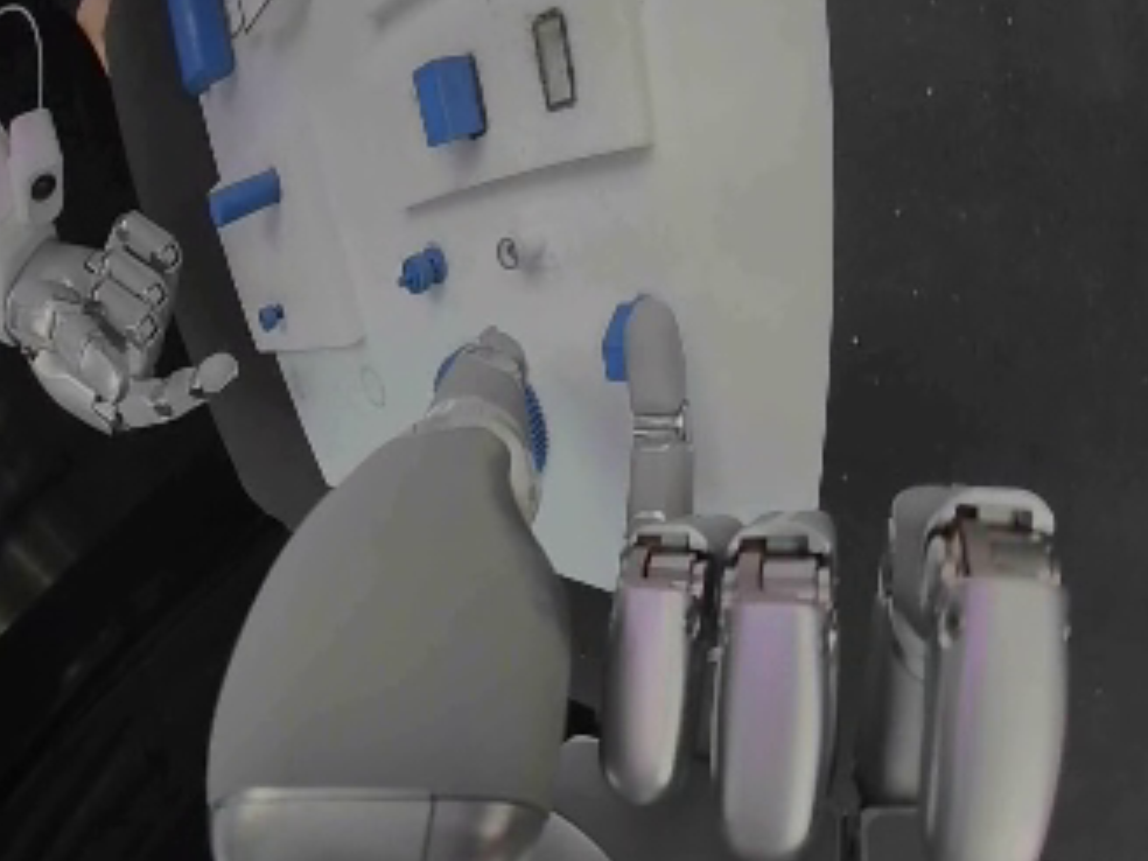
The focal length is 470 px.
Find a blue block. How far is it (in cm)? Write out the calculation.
Position in the image: (449, 92)
Edge pixels: (442, 62), (458, 137)
Size in pixels = sqrt((458 - 442)^2 + (137 - 62)^2) = 77 px
Real size: about 2.1 cm
Depth = focal length * real size / size in pixels = 470 * 2.1 / 77 = 12.8 cm
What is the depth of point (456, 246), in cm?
18.4
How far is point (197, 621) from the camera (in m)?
0.85
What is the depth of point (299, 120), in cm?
18.5
